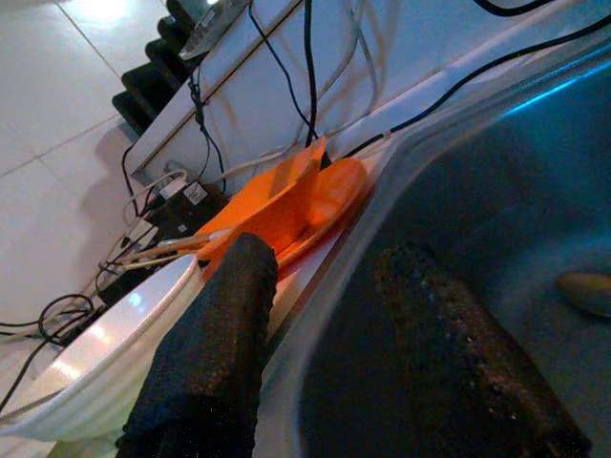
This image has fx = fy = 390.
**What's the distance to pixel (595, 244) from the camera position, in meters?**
0.358 meters

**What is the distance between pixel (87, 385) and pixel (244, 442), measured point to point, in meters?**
0.193 meters

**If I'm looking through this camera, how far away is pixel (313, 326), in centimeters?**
25.7 centimeters

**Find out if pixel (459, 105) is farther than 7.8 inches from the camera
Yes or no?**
yes

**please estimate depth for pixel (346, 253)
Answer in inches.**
12.5 inches

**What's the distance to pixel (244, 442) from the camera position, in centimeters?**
6.1 centimeters

